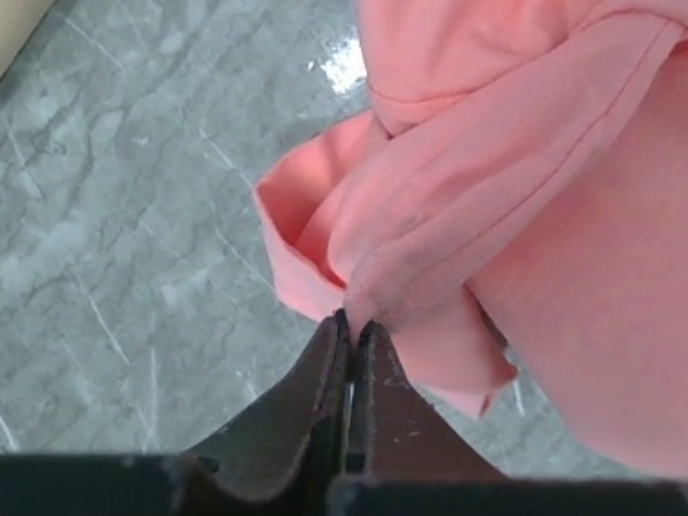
Say which is more distant from the camera: the surface at <468, 360> or the surface at <500, 119>. Tell me briefly.

The surface at <468, 360> is further away.

Is the surface at <148, 469> or the surface at <97, 134> the nearer one? Tell me briefly.

It looks like the surface at <148, 469> is nearer.

From where this photo was taken, how far away is the surface at <274, 57>? Tell me briefly.

8.7 inches.

What's the range from the camera to the surface at <4, 380>? Tell me briefly.

12.2 inches, roughly.

